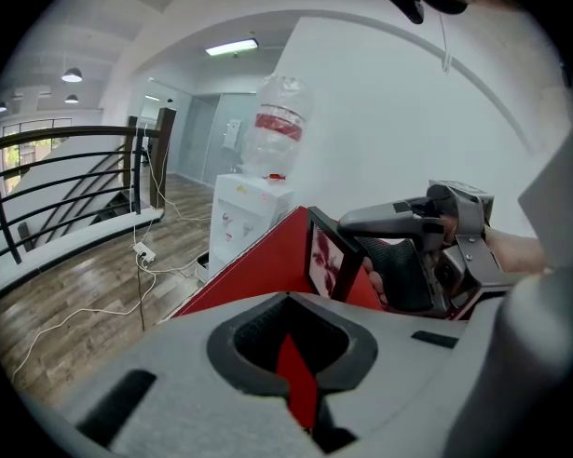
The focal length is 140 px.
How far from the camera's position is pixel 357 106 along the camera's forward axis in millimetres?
558

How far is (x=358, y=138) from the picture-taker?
0.614 meters

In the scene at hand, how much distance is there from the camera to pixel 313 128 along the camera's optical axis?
0.662 meters

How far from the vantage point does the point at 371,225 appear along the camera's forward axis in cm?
12.6

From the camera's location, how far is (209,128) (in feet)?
9.677

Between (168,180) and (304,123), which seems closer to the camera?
(304,123)

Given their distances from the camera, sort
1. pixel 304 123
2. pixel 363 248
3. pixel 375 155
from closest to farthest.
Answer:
pixel 363 248 → pixel 304 123 → pixel 375 155

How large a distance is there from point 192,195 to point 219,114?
2.277 metres

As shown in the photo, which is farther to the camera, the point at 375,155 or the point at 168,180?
the point at 168,180

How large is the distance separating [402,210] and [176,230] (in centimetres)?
190.9

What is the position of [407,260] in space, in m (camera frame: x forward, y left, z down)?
(0.115, -0.122, 0.032)

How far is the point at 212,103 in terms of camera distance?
8.882ft

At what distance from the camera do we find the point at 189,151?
3.293 metres

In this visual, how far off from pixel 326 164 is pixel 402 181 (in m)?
0.433

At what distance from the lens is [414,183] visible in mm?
590

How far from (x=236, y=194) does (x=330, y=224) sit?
472mm

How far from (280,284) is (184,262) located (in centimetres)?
124.5

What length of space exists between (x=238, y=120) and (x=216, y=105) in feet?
3.195

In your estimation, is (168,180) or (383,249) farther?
(168,180)

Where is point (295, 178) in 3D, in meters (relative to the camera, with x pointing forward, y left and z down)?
(0.773, -0.053, -0.291)

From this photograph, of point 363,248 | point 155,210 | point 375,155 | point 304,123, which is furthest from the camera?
point 155,210

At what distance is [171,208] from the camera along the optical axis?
69.89 inches

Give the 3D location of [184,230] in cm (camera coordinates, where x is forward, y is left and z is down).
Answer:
(146.6, 121.0, 2.3)
